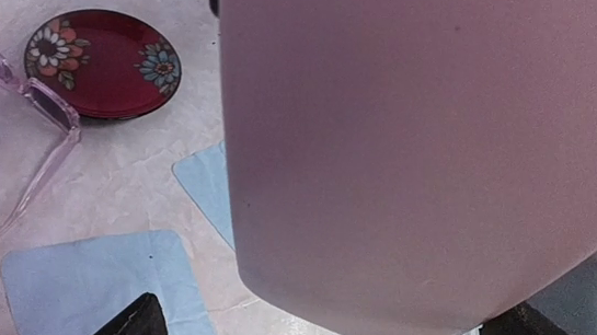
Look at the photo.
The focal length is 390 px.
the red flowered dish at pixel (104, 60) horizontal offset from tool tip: left by 21 cm
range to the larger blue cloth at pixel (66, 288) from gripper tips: 21 cm
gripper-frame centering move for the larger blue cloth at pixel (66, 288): left by 17 cm, down by 10 cm
